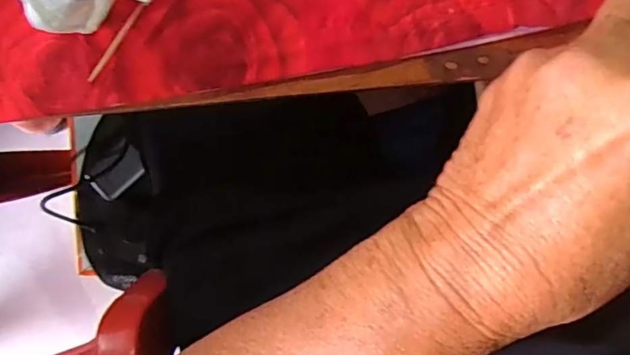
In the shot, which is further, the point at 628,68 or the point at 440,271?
the point at 440,271

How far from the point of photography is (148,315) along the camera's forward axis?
33.4 cm

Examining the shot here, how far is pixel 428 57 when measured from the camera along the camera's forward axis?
0.276 m

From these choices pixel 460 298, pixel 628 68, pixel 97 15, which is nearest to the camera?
pixel 628 68

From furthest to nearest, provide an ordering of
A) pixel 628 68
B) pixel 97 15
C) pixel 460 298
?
pixel 97 15 > pixel 460 298 > pixel 628 68

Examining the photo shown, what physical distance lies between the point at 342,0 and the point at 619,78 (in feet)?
0.529

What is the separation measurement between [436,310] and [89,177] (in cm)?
55.6

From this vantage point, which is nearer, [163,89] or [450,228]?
[450,228]

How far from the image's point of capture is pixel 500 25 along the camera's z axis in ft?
0.871

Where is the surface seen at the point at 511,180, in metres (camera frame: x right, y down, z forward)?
(0.062, 0.001, 0.162)

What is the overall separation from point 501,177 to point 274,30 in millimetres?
159

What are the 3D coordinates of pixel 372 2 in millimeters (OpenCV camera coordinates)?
(30, -93, 271)

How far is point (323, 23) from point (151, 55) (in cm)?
9.6

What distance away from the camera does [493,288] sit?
163 mm

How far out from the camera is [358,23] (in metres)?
0.272

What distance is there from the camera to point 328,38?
27.3cm

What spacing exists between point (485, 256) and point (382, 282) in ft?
0.116

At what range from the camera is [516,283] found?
6.32 inches

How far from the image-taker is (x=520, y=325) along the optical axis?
0.551 ft

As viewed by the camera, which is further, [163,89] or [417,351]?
[163,89]

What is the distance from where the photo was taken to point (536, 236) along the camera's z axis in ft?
0.518

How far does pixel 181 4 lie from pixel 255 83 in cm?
5.9

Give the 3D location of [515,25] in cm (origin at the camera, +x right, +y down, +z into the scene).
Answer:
(10.3, -7.8, 26.5)
